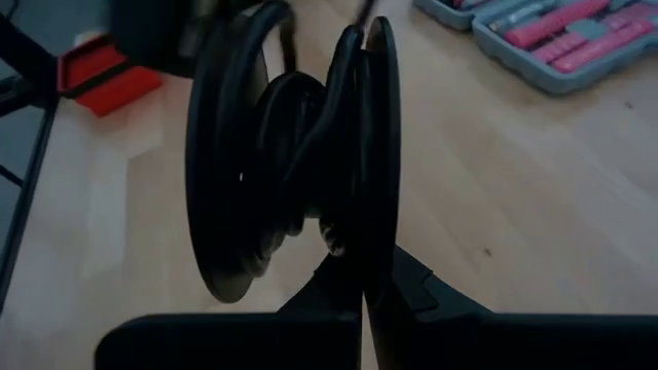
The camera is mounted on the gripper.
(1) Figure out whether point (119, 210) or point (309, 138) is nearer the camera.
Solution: point (309, 138)
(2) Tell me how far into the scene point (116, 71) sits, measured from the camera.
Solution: 41 cm
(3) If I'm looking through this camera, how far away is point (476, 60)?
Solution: 34 cm
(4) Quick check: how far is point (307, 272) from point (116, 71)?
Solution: 36 cm
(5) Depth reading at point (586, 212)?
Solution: 23 cm
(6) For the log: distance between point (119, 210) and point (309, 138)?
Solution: 33 cm
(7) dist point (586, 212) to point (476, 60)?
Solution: 18 cm
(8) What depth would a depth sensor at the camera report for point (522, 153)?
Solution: 26 cm
